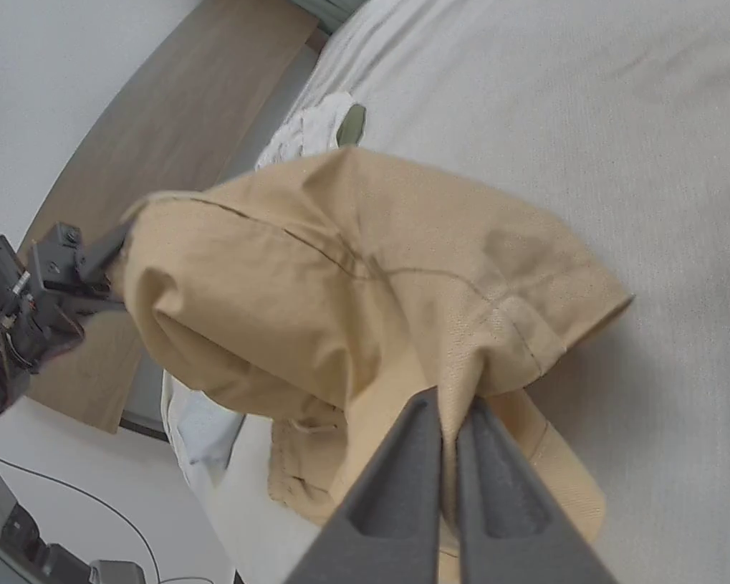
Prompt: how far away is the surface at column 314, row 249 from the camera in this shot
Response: 23.4 cm

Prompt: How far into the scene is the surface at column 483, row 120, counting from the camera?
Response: 27.4 cm

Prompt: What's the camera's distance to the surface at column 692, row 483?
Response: 9.6 cm

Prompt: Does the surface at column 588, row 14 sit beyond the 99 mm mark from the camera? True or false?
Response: true

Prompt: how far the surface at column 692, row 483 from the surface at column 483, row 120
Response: 28.2 cm

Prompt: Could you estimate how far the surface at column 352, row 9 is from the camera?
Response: 111.1 cm

